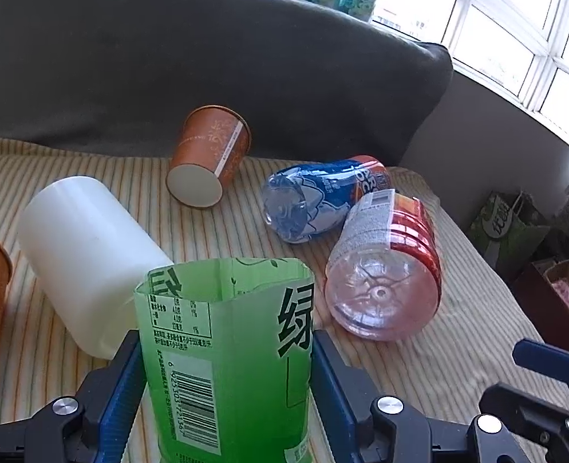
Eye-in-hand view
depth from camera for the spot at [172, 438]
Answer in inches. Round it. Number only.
4
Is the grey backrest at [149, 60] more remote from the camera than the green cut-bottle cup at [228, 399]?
Yes
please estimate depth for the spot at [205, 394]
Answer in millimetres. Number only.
90
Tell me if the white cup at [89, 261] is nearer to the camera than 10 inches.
Yes
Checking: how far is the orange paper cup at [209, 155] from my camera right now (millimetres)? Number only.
285
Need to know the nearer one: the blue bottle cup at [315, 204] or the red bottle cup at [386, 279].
red bottle cup
